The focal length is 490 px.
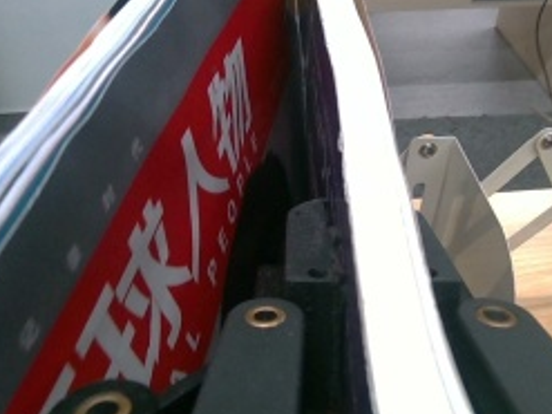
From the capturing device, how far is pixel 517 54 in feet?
5.96

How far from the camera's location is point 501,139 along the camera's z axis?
1481 mm

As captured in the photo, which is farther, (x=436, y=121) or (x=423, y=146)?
(x=436, y=121)

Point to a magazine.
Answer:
(162, 236)

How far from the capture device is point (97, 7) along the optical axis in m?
1.35

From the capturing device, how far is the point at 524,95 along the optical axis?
5.399ft

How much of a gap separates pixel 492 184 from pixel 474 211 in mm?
55

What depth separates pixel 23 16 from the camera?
4.485 feet

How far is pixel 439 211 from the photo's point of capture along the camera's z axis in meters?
0.27

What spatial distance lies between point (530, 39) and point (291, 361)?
197.2cm

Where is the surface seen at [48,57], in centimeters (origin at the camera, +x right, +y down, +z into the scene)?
(-66.7, -43.9, 145.7)

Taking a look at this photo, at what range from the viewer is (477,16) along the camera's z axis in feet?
6.73

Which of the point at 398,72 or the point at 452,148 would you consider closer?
the point at 452,148

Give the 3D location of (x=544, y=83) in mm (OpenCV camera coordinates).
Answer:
(942, -431, 1652)

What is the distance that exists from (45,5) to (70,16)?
6.4 centimetres

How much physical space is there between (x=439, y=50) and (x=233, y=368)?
2026mm

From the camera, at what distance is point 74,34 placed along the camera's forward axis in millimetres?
1407

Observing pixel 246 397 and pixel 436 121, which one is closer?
pixel 246 397
